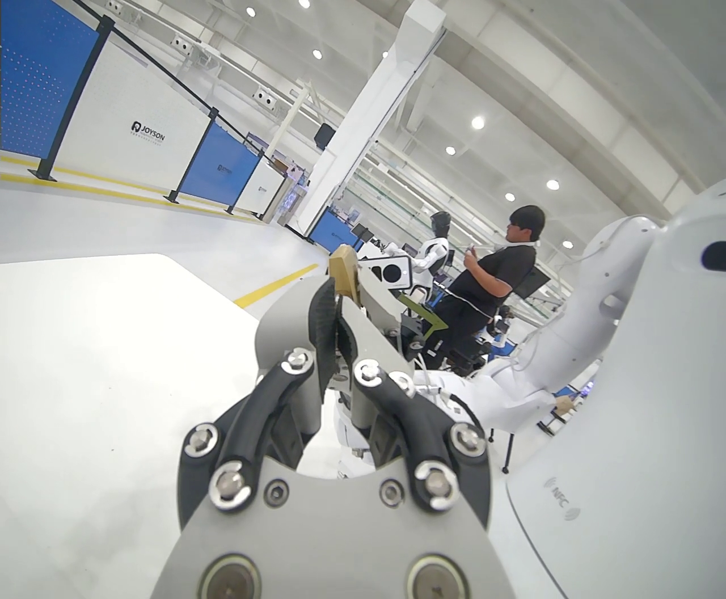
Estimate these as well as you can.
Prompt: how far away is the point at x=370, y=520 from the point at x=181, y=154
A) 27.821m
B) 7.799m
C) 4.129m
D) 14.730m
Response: C

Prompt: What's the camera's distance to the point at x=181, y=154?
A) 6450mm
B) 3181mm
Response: B

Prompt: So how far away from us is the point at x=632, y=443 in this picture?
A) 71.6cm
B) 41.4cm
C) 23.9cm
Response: C

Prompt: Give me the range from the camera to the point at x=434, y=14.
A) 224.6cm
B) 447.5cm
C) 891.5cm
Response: B

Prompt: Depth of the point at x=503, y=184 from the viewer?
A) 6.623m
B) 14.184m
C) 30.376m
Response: A

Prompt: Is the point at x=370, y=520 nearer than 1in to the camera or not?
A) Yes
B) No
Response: B

